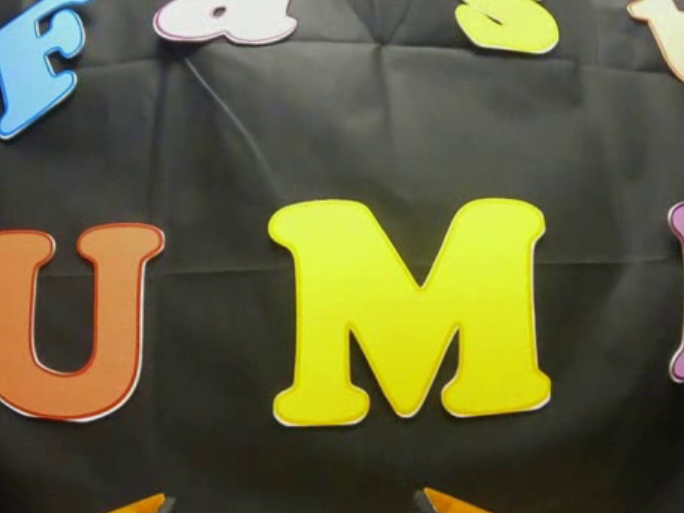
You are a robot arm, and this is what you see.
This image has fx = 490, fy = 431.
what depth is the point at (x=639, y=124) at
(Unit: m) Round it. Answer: ~0.62 metres
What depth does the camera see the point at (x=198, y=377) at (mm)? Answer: ~539 millimetres
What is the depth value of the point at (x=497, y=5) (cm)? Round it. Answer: ~68 centimetres
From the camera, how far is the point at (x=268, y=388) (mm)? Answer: ~538 millimetres
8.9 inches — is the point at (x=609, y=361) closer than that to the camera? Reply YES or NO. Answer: NO
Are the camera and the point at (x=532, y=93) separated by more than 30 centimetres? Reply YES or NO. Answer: YES
